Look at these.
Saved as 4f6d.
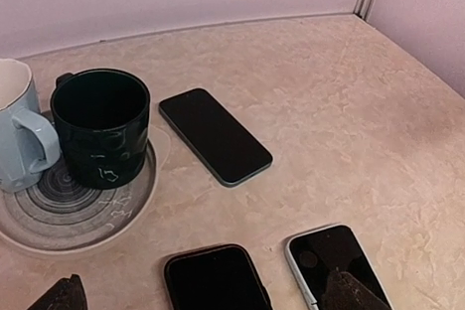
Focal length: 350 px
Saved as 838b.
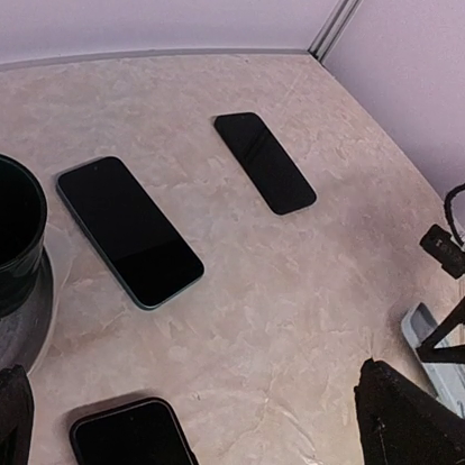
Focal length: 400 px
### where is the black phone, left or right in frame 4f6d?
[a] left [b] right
[b]

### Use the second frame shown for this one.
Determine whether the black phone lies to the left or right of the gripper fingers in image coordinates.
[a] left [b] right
[a]

